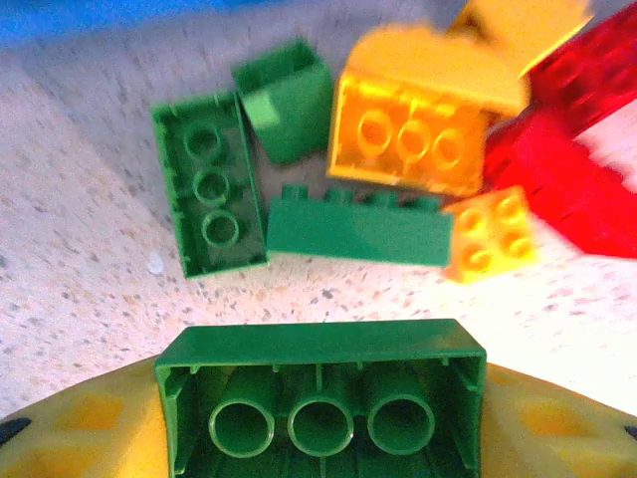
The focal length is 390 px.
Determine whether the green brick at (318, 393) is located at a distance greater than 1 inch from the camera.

Yes

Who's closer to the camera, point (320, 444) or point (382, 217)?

Point (320, 444)

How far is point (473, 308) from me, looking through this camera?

6.5 inches

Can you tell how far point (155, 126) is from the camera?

5.4 inches

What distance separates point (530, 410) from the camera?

2.6 inches

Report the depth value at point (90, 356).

6.4 inches

